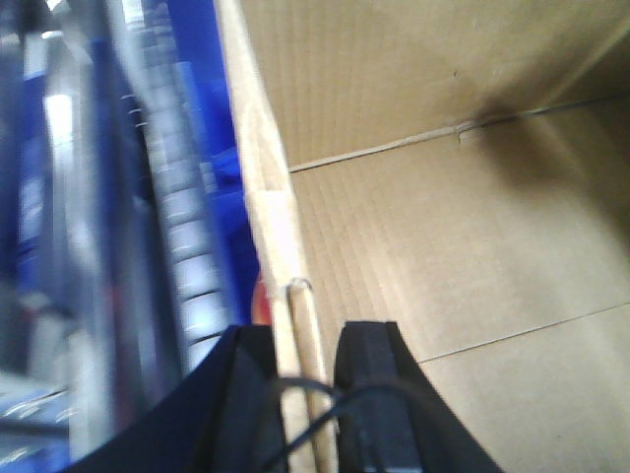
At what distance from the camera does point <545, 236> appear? The depth is 32.9 cm.
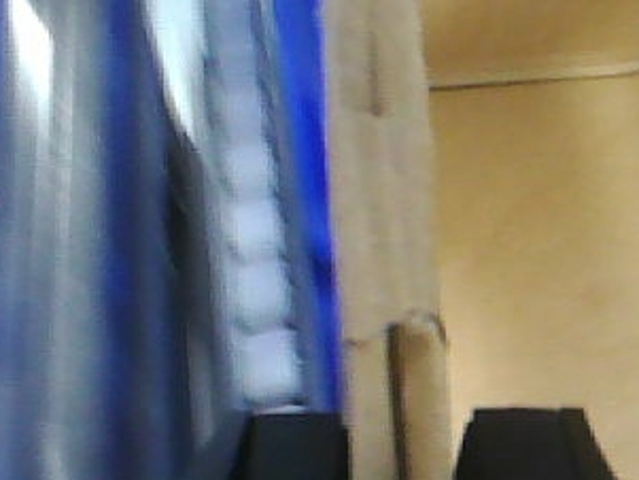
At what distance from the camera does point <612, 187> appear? The depth is 32.0 cm.
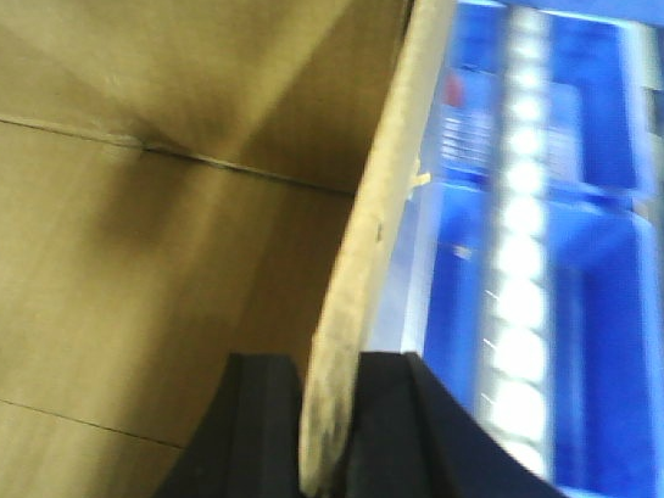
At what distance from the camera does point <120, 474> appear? The depth is 27.0 cm.
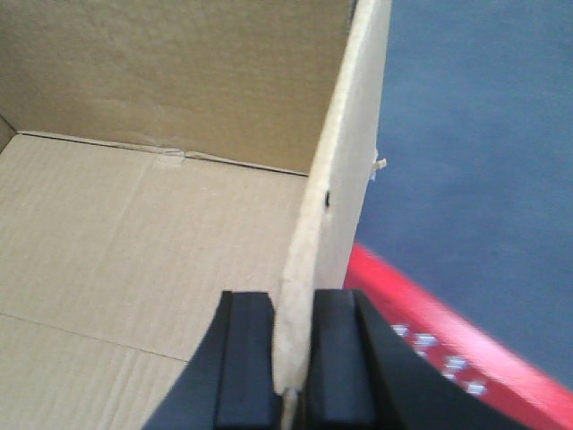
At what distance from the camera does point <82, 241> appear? The depth is 33.3 cm.
